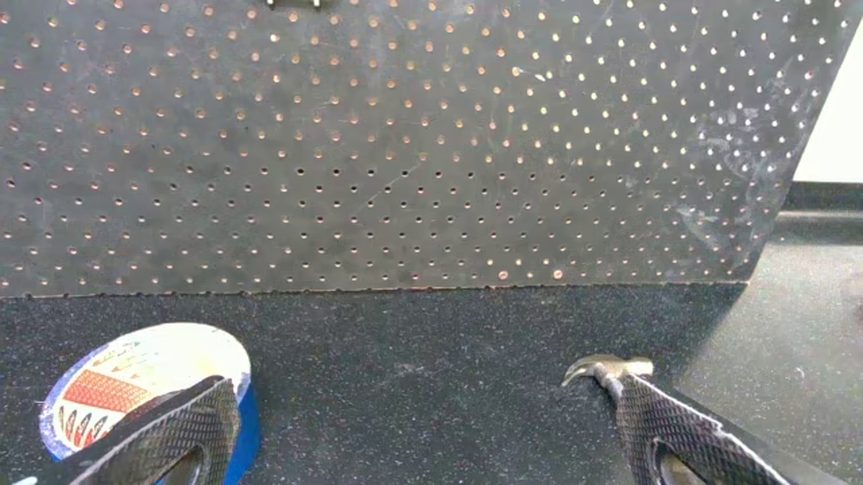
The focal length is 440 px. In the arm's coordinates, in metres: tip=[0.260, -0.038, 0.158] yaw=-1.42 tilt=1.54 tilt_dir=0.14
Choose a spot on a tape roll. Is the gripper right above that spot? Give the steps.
Tape roll: pixel (151, 363)
Spot straight below the gripper: below the image
Error right in the image ≈ -0.153 m
Error up in the image ≈ 0.112 m
Image right, in the arm's axes = (cos(yaw), sin(yaw)) = (cos(-1.42), sin(-1.42)) = (0.150, -0.989)
Image up, in the arm's axes = (-sin(yaw), cos(yaw)) = (0.989, 0.150)
Move = error right × image right + error up × image up = -0.153 × (0.150, -0.989) + 0.112 × (0.989, 0.150) = (0.088, 0.168) m
Goal = tip + move = (0.260, -0.038) + (0.088, 0.168) = (0.348, 0.130) m
Distance to move = √(0.088² + 0.168²) = 0.190 m
Lined up (within 0.02 m)? 0.190 ≥ 0.02, so no
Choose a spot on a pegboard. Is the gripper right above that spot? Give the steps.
Pegboard: pixel (355, 143)
Spot straight below the gripper: below the image
Error right in the image ≈ -0.055 m
Error up in the image ≈ 0.241 m
Image right, in the arm's axes = (cos(yaw), sin(yaw)) = (cos(-1.42), sin(-1.42)) = (0.150, -0.989)
Image up, in the arm's axes = (-sin(yaw), cos(yaw)) = (0.989, 0.150)
Move = error right × image right + error up × image up = -0.055 × (0.150, -0.989) + 0.241 × (0.989, 0.150) = (0.230, 0.091) m
Goal = tip + move = (0.260, -0.038) + (0.230, 0.091) = (0.490, 0.053) m
Distance to move = √(0.230² + 0.091²) = 0.247 m
Lined up (within 0.02 m)? 0.247 ≥ 0.02, so no
